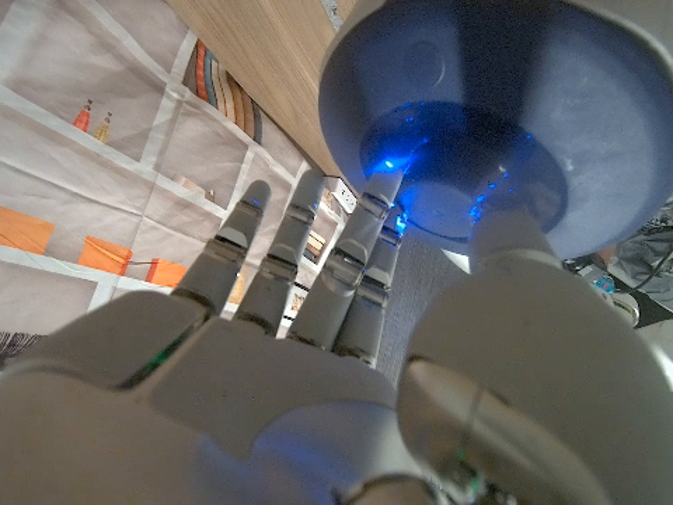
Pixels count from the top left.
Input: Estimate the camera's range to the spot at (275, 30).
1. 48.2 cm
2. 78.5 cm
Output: 1
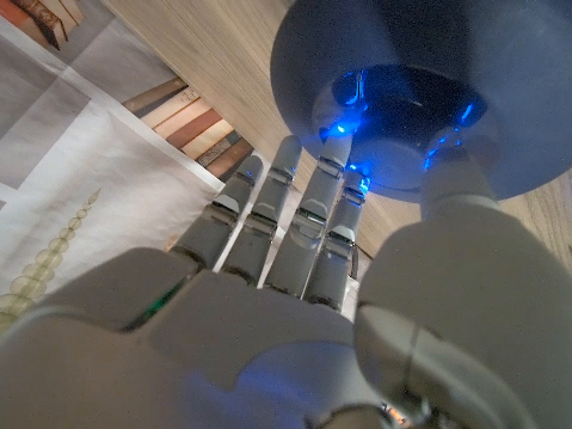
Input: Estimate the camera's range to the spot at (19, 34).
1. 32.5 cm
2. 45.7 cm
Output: 1
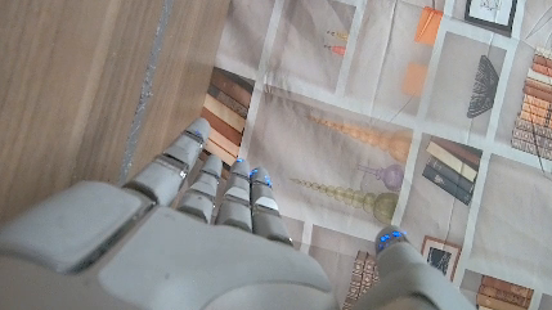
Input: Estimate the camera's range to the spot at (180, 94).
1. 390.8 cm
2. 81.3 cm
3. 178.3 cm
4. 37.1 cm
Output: 4
